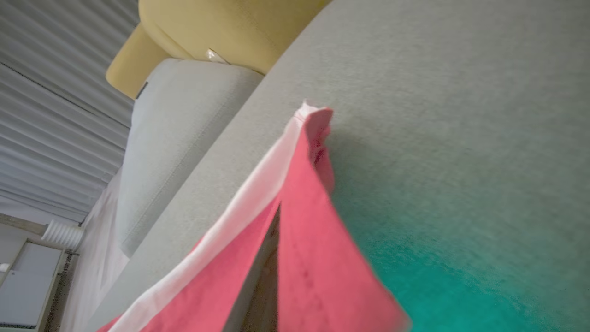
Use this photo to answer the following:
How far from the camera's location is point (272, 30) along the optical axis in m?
0.42

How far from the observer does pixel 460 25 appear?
140mm

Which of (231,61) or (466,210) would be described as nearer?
(466,210)

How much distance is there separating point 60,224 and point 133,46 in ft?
7.27

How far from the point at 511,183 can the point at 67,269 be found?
12.167 feet

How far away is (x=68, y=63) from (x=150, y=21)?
7.503 feet

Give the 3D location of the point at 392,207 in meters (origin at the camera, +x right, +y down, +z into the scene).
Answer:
(0.049, 0.011, 0.114)

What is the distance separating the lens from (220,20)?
1.458 feet

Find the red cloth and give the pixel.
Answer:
(313, 257)

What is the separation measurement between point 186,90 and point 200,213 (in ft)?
1.95

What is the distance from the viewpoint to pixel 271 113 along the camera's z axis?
0.775 feet

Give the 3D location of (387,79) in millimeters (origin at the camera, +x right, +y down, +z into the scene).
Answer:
(64, -73, 156)

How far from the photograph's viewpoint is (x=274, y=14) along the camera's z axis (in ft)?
1.34

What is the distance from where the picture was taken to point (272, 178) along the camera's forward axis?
0.14 meters

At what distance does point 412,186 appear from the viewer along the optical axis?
11.2 centimetres

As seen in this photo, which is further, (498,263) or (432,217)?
(432,217)

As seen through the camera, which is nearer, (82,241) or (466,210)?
(466,210)

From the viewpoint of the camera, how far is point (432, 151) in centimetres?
11.4
